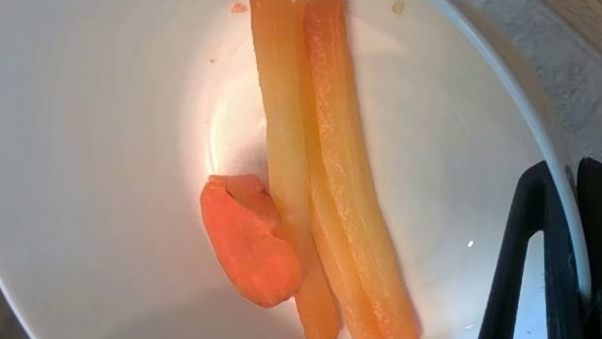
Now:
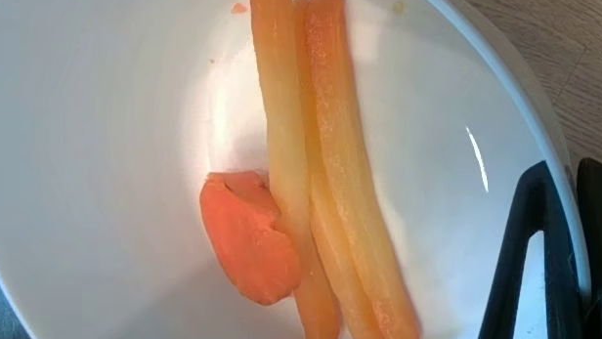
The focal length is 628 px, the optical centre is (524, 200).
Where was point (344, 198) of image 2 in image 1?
moved
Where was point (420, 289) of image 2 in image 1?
moved
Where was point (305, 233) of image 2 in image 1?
moved
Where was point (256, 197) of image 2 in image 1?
moved
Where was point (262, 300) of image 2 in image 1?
moved
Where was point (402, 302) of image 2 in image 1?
moved
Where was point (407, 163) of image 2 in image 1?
moved
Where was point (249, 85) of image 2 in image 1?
moved
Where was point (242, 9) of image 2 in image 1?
moved
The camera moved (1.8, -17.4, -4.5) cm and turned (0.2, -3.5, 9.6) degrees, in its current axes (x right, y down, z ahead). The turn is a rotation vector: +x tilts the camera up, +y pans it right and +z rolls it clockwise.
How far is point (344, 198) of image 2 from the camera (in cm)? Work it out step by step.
Match in image 1: it moved, so can't triangulate
Estimated depth ≈ 13.8 cm
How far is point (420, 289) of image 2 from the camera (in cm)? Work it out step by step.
Match in image 1: it moved, so can't triangulate
Estimated depth ≈ 15.3 cm
